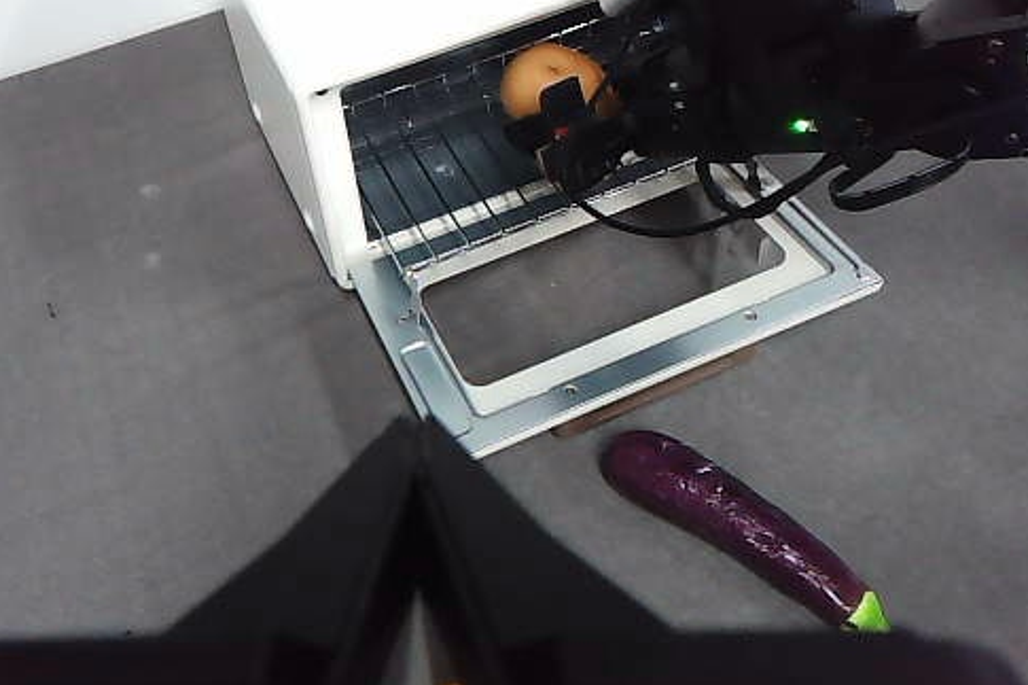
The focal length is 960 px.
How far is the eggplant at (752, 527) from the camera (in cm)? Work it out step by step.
Actual span ≈ 3.4 cm
Edge pixels: (734, 557), (768, 503)
Span in pixels = √((768 − 734)² + (557 − 503)²) = 64 px
Distance from the camera = focal length × actual span / span in pixels = 960 × 3.4 / 64 = 51.0 cm
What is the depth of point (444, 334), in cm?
64.2
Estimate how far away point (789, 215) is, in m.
0.636
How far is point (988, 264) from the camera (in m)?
0.640
